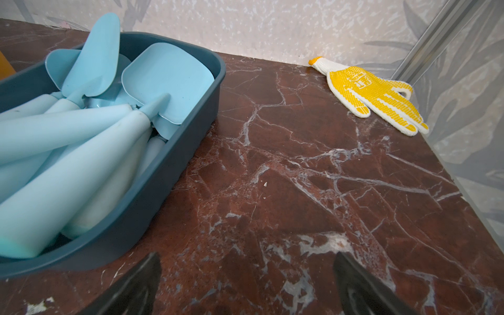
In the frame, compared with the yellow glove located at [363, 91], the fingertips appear lower.
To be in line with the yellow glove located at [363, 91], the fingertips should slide 21.0 centimetres to the right.
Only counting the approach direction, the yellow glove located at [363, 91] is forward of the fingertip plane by 27.9 centimetres.
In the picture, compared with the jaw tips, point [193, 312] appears lower.
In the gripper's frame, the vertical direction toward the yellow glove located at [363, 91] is up.
